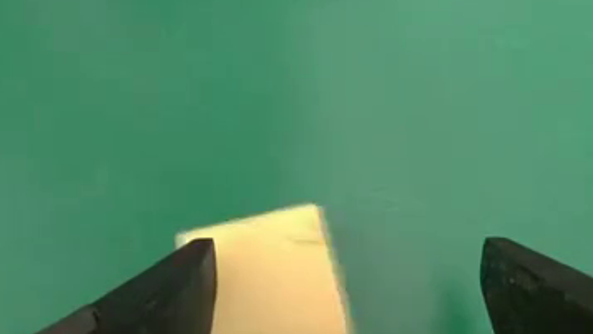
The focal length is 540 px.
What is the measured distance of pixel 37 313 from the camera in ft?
0.397

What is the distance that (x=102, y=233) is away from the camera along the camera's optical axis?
5.04 inches

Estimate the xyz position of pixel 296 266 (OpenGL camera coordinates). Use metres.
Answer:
(0.000, -0.020, -0.110)

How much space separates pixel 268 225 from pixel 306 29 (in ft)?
0.205

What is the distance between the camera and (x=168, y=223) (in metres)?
0.129

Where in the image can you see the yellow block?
[258,288]

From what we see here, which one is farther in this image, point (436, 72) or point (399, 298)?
point (436, 72)

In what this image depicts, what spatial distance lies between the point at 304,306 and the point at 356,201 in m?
0.033

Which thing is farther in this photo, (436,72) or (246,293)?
(436,72)

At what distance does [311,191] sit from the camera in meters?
0.131

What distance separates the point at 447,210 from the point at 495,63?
4.4 centimetres

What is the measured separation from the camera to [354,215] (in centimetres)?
12.8

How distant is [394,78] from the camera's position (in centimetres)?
14.2

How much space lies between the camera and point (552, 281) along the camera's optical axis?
3.23 inches

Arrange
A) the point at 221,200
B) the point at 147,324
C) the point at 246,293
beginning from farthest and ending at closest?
1. the point at 221,200
2. the point at 246,293
3. the point at 147,324

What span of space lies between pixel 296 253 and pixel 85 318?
0.050 metres

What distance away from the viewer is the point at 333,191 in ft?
0.429

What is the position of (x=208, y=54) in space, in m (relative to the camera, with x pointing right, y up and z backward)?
(-0.024, 0.031, -0.147)
